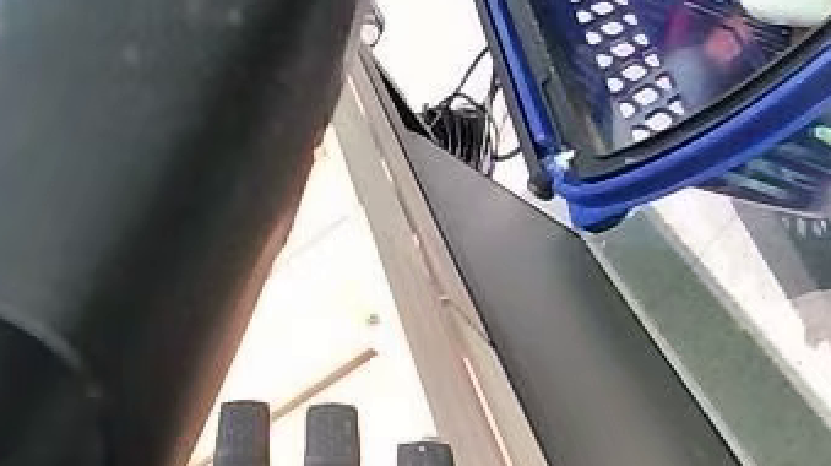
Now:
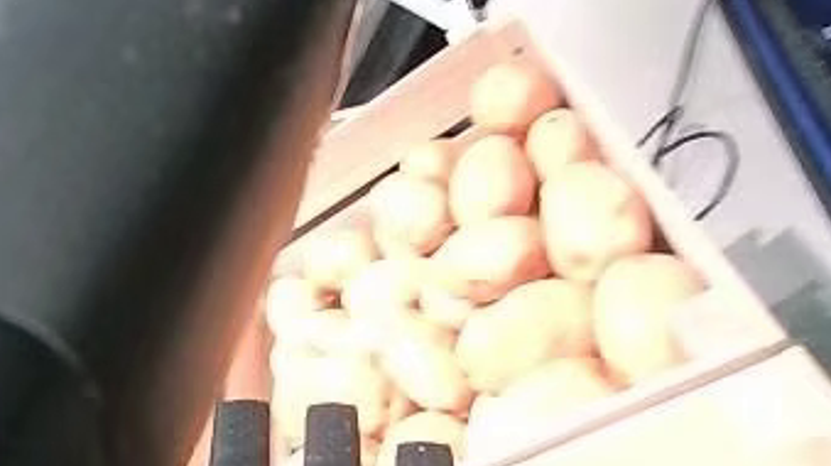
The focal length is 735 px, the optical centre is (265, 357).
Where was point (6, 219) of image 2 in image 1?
on the gripper
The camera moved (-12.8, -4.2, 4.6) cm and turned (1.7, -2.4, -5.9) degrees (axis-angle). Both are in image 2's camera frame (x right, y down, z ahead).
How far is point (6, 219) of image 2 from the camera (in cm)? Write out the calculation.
Match in image 1: it moves with the camera, so can't triangulate
Depth by eye ~ 5.7 cm
